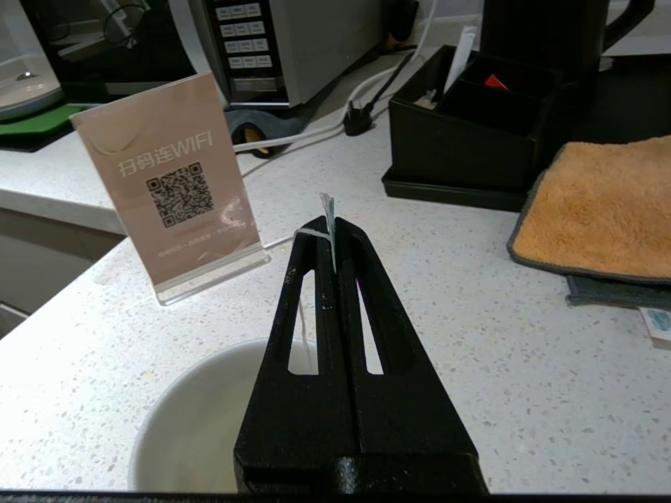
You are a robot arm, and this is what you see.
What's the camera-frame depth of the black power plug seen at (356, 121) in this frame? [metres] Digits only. 0.555
